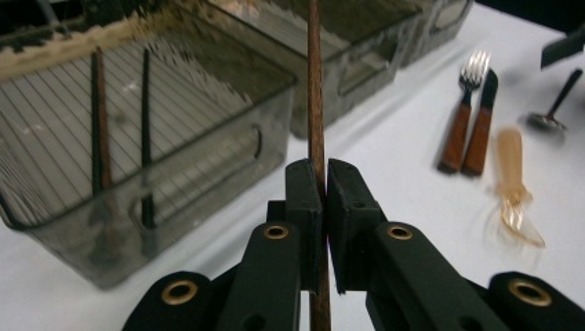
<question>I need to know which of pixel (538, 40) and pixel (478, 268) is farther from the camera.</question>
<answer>Pixel (538, 40)</answer>
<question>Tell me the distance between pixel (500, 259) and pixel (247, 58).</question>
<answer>22.6 centimetres</answer>
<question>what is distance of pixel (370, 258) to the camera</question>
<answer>7.6 centimetres</answer>
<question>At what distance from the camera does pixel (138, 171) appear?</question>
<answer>13.1 centimetres</answer>
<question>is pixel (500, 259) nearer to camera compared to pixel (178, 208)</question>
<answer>No</answer>
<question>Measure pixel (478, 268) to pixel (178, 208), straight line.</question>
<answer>19.8 centimetres</answer>
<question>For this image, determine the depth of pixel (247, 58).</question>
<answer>21.1 centimetres</answer>
